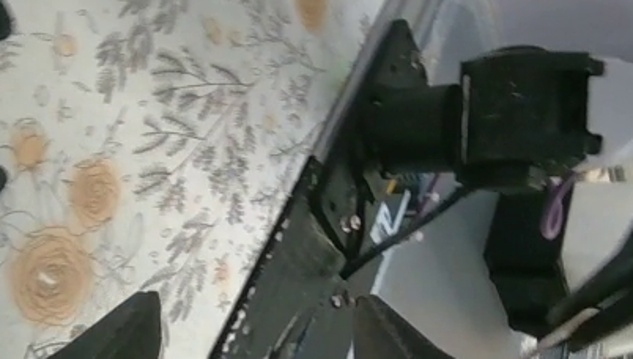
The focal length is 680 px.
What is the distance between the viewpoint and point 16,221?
260mm

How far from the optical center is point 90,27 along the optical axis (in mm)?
296

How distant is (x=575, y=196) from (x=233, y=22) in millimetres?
457

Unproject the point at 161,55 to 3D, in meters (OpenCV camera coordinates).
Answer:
(-0.077, -0.061, 0.333)

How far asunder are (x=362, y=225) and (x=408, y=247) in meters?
0.094

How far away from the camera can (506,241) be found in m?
0.725

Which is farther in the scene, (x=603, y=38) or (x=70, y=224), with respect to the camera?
(x=603, y=38)

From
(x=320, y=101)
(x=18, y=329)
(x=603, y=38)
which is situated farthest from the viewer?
(x=603, y=38)

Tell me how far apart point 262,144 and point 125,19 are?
0.391ft

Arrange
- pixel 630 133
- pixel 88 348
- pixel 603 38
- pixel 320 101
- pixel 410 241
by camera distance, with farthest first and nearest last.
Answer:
1. pixel 603 38
2. pixel 410 241
3. pixel 320 101
4. pixel 630 133
5. pixel 88 348

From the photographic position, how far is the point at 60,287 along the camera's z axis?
27.7cm

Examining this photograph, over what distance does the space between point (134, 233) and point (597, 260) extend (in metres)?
0.504

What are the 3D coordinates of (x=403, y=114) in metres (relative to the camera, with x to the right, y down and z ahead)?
(0.059, -0.044, 0.474)

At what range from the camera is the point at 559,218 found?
70.6cm

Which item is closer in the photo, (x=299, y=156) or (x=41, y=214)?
(x=41, y=214)

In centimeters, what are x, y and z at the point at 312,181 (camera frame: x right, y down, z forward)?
(-0.4, 0.2, 44.4)

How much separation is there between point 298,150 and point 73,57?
18.0cm

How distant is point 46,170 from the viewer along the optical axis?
273mm

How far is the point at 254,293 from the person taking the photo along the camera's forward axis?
15.26 inches

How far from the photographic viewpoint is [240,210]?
0.384 meters

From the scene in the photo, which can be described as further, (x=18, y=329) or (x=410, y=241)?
(x=410, y=241)

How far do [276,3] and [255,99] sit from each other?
66 mm

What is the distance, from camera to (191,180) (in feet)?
1.143
